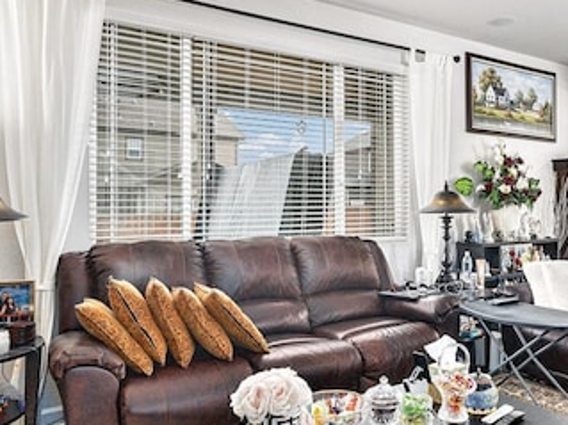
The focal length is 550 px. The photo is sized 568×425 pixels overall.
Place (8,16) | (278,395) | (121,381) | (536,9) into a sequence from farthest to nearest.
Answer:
1. (536,9)
2. (8,16)
3. (121,381)
4. (278,395)

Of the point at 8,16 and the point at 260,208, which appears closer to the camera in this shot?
the point at 8,16

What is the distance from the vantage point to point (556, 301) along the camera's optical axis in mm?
3590

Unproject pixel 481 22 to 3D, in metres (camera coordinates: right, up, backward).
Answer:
(1.58, 1.52, -4.12)

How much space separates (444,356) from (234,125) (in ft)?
7.17

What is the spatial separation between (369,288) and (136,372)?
5.51 feet

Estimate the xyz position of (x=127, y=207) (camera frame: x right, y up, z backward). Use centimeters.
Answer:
(-89, 4, -343)

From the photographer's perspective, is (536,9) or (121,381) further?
(536,9)

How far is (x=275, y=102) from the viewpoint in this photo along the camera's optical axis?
3.85 m

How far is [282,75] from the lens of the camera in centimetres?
388

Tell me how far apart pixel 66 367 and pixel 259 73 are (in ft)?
7.18

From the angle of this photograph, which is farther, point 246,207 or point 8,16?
point 246,207

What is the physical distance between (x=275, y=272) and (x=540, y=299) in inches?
73.0

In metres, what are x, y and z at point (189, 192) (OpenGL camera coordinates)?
(-0.57, 0.13, -3.58)

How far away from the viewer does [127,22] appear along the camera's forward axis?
3.35 m

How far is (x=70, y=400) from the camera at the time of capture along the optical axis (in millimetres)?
2485

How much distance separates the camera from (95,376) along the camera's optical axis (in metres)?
2.49

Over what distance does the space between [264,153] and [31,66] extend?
4.70 feet

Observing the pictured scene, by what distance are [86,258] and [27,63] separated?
1.06 metres

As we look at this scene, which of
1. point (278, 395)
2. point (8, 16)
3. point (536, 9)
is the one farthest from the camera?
point (536, 9)

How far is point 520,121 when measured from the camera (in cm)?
487

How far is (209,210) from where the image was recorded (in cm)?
365

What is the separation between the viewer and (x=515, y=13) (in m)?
3.87
